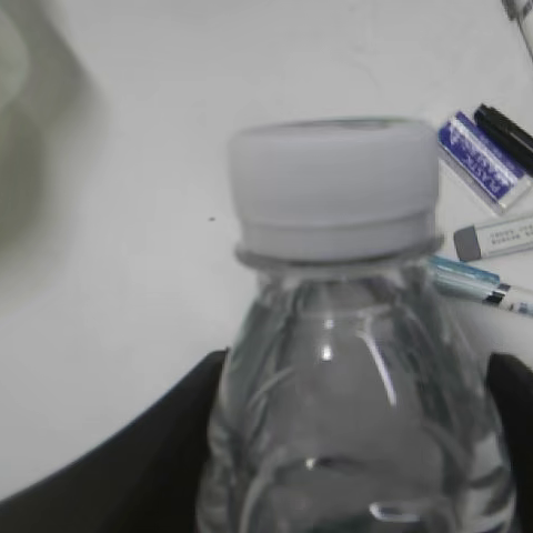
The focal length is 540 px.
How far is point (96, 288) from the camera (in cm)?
24.5
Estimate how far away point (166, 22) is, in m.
0.261
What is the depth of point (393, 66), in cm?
26.1
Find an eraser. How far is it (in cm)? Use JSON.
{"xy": [498, 180], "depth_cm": 25.2}
